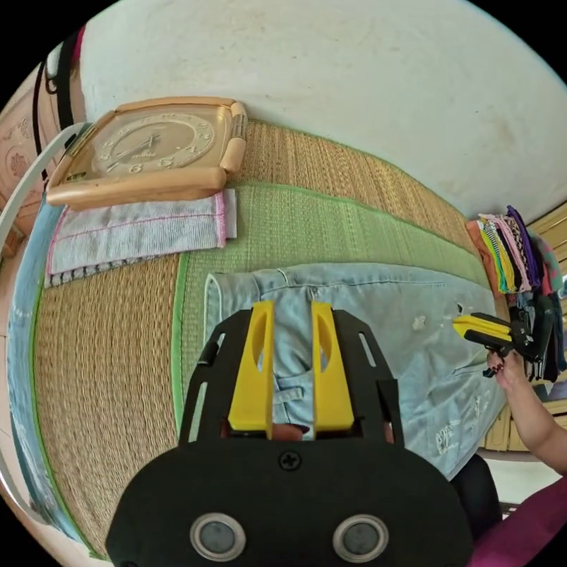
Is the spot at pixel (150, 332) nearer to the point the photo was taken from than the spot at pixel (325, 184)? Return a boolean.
true

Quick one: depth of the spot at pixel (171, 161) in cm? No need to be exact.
39 cm

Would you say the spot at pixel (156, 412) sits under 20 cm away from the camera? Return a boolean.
false

